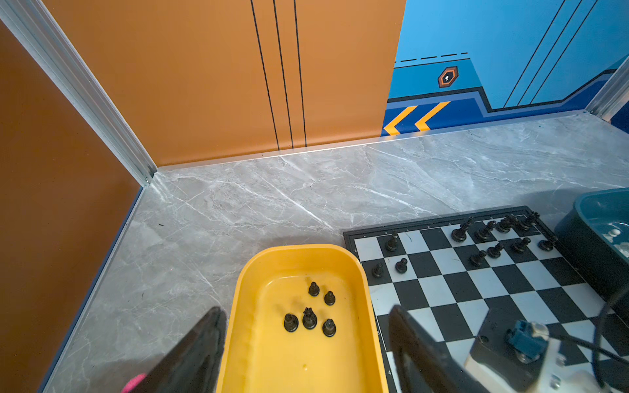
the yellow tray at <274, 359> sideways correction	39 mm left.
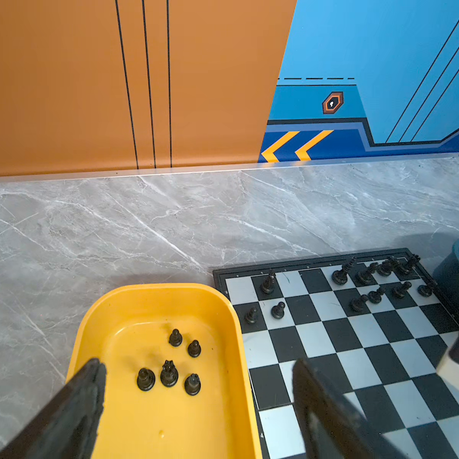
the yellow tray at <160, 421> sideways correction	37 mm left.
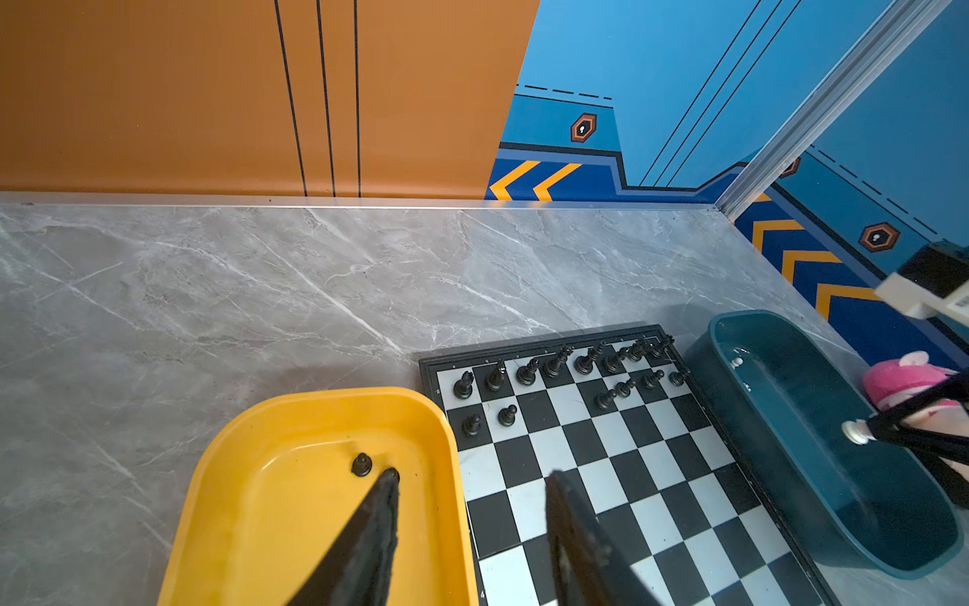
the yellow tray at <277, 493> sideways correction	146 mm left.
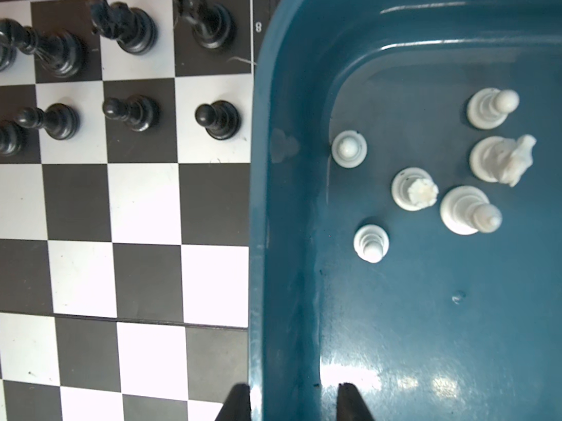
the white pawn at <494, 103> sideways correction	79 mm right.
